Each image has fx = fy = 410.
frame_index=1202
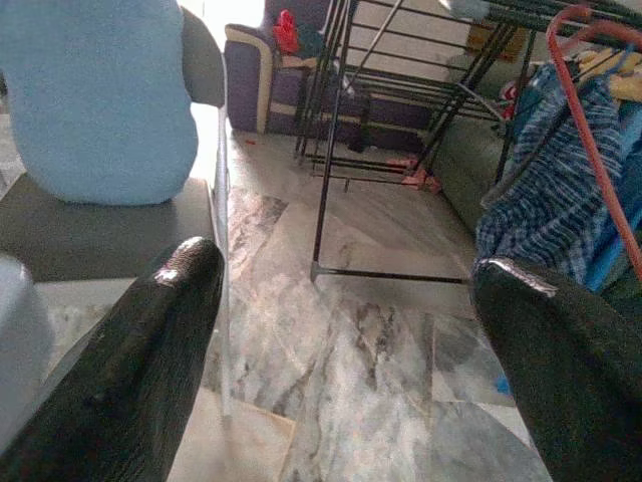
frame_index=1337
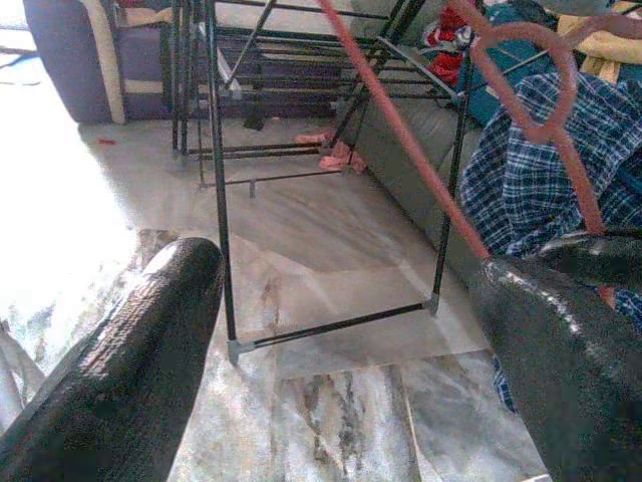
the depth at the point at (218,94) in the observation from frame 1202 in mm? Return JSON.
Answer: {"result_mm": 778}
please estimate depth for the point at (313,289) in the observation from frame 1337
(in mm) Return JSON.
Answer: {"result_mm": 1084}
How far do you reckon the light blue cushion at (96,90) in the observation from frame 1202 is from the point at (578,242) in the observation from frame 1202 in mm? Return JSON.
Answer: {"result_mm": 838}
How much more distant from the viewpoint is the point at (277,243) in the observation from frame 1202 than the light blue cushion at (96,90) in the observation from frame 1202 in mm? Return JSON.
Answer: {"result_mm": 722}
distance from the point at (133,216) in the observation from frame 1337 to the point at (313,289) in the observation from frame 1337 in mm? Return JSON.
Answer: {"result_mm": 546}
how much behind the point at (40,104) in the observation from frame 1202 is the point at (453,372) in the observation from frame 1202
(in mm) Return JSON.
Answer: {"result_mm": 466}
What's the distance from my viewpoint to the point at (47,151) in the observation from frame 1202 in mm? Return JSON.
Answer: {"result_mm": 667}
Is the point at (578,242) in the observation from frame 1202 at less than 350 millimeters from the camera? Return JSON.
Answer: {"result": false}
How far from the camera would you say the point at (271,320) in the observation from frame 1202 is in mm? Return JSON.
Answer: {"result_mm": 1120}
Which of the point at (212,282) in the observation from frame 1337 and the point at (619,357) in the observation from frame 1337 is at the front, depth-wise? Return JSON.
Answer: {"result": "point at (619,357) in the observation from frame 1337"}
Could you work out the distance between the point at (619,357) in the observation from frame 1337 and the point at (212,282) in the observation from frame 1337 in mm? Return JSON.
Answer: {"result_mm": 76}
